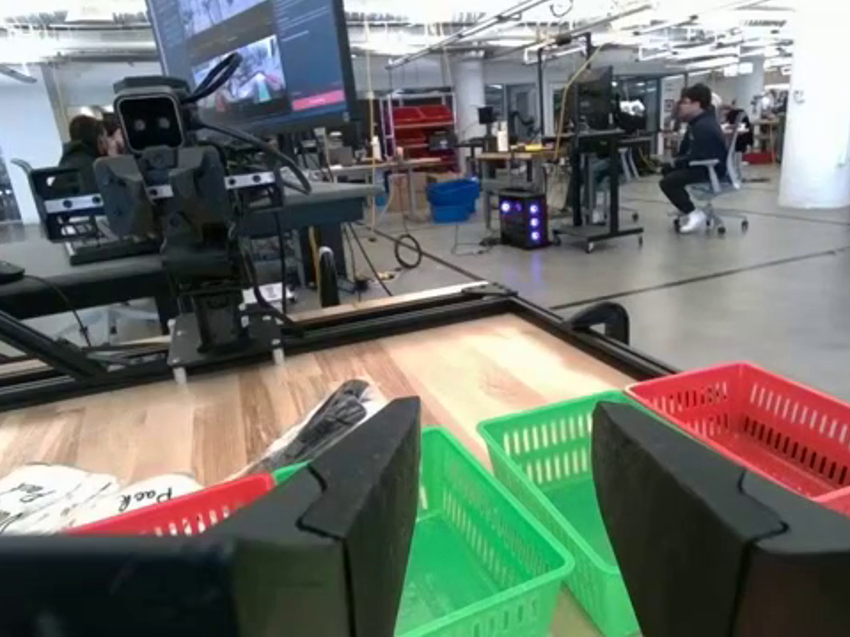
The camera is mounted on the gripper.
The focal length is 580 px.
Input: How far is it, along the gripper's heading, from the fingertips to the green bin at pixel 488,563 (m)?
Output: 0.156 m
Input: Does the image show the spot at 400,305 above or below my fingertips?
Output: above
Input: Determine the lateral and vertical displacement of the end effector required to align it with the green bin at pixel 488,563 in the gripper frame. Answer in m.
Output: 0.009 m right, then 0.184 m down
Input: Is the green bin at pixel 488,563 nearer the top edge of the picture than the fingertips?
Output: no
